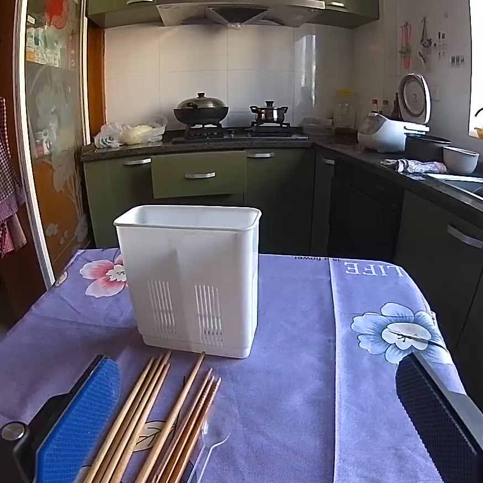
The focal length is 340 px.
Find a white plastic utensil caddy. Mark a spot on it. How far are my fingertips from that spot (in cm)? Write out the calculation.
Where the fingertips would meet: pixel (256, 360), depth: about 12.9 cm
White plastic utensil caddy: pixel (190, 259), depth: about 31.7 cm
Ahead = object depth - fingertip depth = 31.7 - 12.9 = 18.8 cm
Right of the fingertips: about -6.1 cm
Down from the fingertips: about -4.3 cm
Distance = sqrt(ahead^2 + right^2 + down^2) = sqrt(18.8^2 + (-6.1)^2 + (-4.3)^2) = 20.2 cm
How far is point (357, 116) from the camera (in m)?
2.12
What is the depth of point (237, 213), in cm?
35.0
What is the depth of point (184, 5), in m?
1.40
